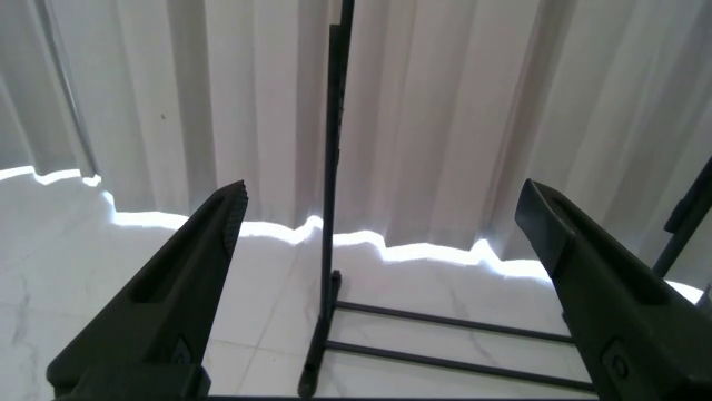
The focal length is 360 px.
How far does the camera sit from the spot at (495, 207), in metres? Answer: 1.244 metres
which one closer to camera, the spot at (502, 382) or the spot at (475, 127)? Answer: the spot at (502, 382)
Say whether the spot at (457, 219) is located less than 0.6 metres from the camera that shot this. (yes/no) Answer: no
